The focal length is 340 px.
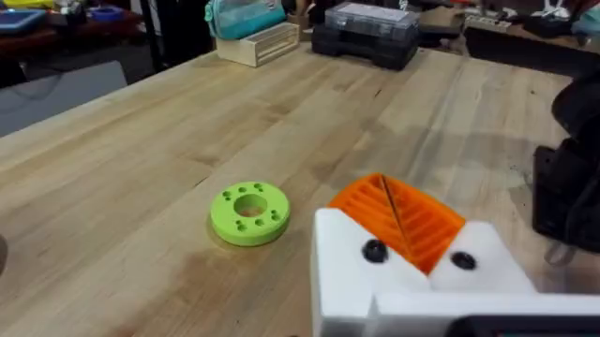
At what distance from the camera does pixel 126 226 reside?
38.0cm

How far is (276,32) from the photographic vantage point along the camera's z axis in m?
0.816

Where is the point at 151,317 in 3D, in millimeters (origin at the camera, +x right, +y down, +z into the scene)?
(-127, 127, 297)

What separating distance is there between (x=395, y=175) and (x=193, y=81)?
45.1 centimetres

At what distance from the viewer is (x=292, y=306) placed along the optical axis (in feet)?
1.018

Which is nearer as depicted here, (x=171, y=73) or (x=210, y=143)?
(x=210, y=143)

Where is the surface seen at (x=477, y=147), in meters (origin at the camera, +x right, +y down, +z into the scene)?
(0.282, -0.038, 0.533)

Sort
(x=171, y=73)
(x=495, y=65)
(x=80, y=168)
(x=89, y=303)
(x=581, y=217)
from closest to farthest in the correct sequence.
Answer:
(x=89, y=303), (x=581, y=217), (x=80, y=168), (x=171, y=73), (x=495, y=65)

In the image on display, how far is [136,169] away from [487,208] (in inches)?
17.97

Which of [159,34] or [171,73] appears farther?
[159,34]

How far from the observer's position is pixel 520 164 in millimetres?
503

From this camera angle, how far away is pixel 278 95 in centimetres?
65.9

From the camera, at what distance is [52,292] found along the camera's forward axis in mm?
313

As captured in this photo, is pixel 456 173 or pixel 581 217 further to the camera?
pixel 456 173

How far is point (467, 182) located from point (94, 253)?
18.07 inches

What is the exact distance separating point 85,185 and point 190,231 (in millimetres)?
167

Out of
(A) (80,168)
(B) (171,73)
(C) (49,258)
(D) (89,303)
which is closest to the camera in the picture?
(D) (89,303)

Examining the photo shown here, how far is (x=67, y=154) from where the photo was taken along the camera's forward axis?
0.481 meters

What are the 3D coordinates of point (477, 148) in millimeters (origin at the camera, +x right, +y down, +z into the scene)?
(280, -37, 531)

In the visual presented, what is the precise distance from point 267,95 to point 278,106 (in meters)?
0.049

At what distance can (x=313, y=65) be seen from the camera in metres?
0.786

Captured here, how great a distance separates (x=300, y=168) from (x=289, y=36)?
507 millimetres

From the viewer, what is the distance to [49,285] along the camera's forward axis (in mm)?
319
